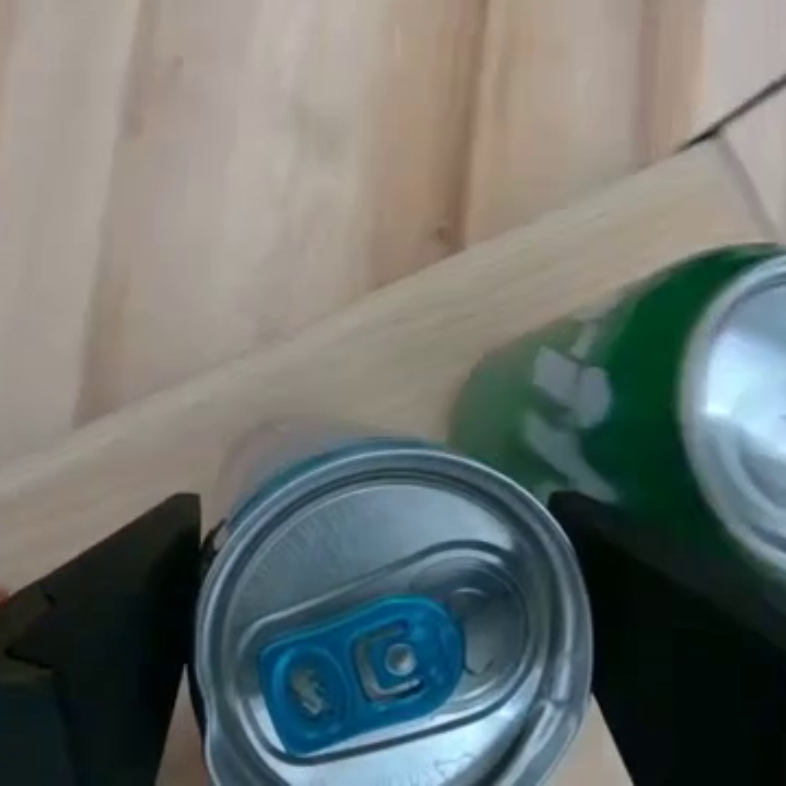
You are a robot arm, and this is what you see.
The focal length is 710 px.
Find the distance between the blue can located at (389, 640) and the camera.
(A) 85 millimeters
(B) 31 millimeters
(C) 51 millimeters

(A)

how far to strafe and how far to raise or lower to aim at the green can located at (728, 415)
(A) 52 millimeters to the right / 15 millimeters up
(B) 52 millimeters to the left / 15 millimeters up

(A)

